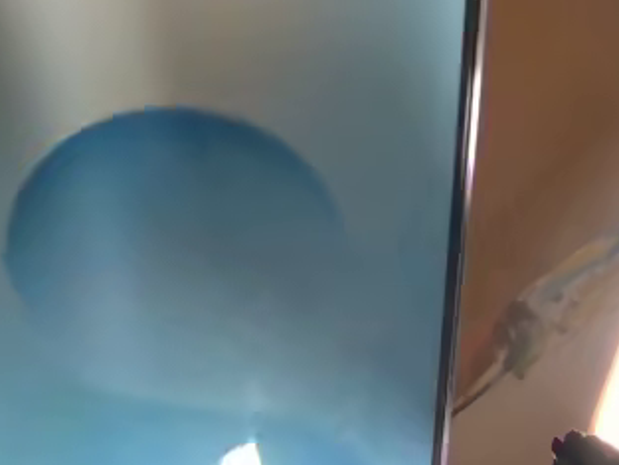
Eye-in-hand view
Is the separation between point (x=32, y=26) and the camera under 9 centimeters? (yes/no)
Yes.
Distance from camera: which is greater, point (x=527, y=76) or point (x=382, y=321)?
Point (x=527, y=76) is more distant.
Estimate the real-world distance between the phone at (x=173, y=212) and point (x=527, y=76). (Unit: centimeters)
Approximately 86.4 centimeters.
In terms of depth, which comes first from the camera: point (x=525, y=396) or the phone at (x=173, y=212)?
Pretty sure it's the phone at (x=173, y=212).
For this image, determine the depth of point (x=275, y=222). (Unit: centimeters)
Close to 7.6 centimeters.
